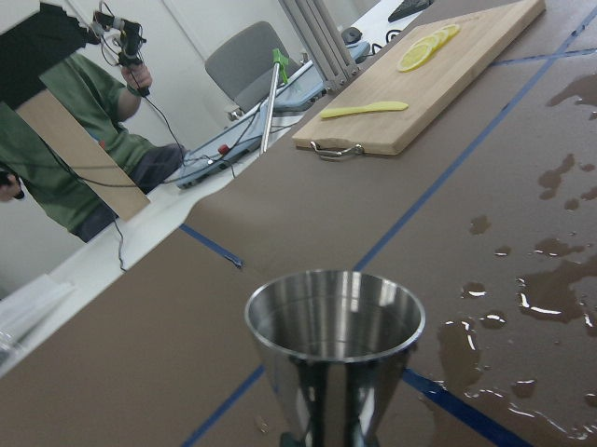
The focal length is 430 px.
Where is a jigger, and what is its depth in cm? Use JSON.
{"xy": [334, 332], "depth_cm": 18.8}
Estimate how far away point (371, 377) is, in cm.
14.3
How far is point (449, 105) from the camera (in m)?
0.532
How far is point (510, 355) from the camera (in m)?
0.261
